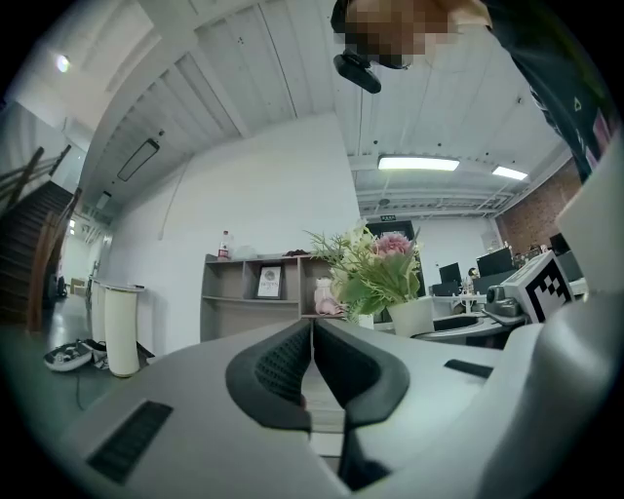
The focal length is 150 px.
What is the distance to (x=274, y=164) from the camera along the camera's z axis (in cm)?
115.7

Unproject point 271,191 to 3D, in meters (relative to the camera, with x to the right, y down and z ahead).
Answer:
(-0.310, -0.430, 1.057)

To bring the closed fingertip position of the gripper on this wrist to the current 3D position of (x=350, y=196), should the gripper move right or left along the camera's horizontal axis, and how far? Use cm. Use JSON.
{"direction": "right", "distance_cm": 24.6}

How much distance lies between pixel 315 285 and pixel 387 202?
10.023 feet

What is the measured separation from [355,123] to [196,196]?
2034 millimetres

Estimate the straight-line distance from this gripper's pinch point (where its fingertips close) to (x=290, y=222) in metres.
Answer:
0.876

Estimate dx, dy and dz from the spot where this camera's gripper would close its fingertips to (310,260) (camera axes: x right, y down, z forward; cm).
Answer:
(-1.8, 1.6, 68.2)

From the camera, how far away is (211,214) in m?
1.110

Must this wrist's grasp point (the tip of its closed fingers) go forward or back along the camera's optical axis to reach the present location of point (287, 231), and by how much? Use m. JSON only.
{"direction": "forward", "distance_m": 0.816}

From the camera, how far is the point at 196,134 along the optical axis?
49.39 inches

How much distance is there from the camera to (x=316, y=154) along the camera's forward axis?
1.113m

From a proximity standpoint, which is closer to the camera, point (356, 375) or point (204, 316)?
point (356, 375)

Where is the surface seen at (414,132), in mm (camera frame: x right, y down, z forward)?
(1419, -1611, 1478)

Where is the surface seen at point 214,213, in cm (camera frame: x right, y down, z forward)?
(-83.8, -29.1, 110.5)

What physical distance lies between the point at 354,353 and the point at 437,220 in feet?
15.842

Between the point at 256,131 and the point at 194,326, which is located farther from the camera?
the point at 256,131

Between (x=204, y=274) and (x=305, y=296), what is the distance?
2.131 feet

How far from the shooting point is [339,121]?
1.472 metres

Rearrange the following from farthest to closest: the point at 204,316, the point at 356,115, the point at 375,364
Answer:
the point at 356,115
the point at 204,316
the point at 375,364

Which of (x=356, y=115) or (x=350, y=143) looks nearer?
(x=356, y=115)

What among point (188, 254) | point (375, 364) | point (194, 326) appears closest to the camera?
point (375, 364)

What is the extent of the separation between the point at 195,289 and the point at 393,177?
3.300 metres

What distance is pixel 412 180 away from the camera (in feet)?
8.058

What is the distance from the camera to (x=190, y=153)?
1.485 meters

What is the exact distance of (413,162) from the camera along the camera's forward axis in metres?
1.489

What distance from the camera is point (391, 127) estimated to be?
1477 mm

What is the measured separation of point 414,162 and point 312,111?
1389mm
